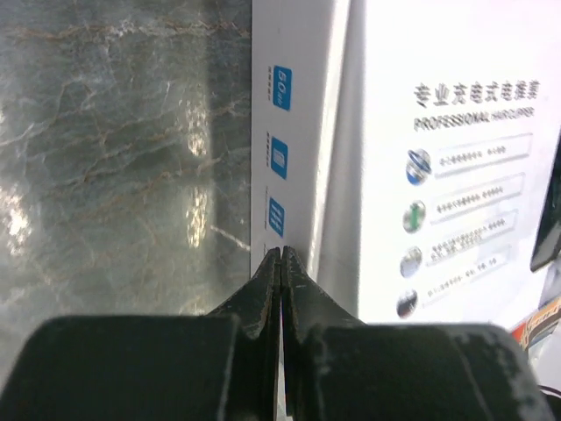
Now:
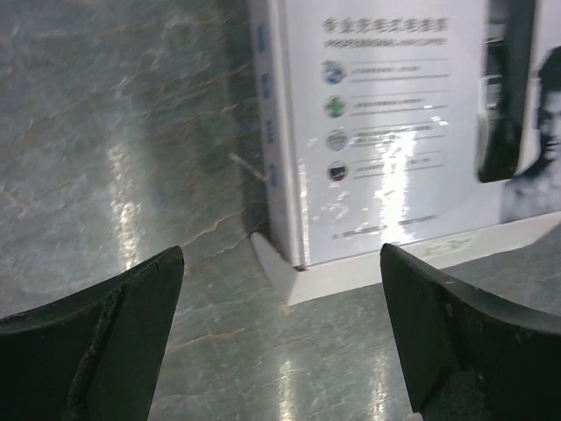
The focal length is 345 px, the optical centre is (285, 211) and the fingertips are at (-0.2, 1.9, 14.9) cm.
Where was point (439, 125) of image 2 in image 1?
[511, 217]
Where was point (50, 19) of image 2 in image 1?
out of view
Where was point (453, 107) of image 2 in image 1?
[526, 193]
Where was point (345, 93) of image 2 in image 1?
[428, 195]
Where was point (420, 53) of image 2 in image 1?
[505, 128]
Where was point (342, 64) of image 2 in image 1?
[429, 153]
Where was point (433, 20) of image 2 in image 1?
[525, 84]
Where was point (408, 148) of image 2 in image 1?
[480, 252]
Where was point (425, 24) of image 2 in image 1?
[518, 90]
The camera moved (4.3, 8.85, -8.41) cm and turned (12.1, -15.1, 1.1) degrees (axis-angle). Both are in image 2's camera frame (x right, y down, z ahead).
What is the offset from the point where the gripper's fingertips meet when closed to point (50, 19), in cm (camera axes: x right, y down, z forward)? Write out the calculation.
Match in image 1: out of view, so can't triangulate
Depth by eye ≈ 20.8 cm
Right of the camera ≈ -14.4 cm
Down from the camera ≈ -11.7 cm
Offset = (right, down, depth) - fingertips = (-14.4, -11.7, 20.8) - (-0.2, 1.9, 14.9) = (-14.2, -13.6, 5.9) cm
Between the fingers? no
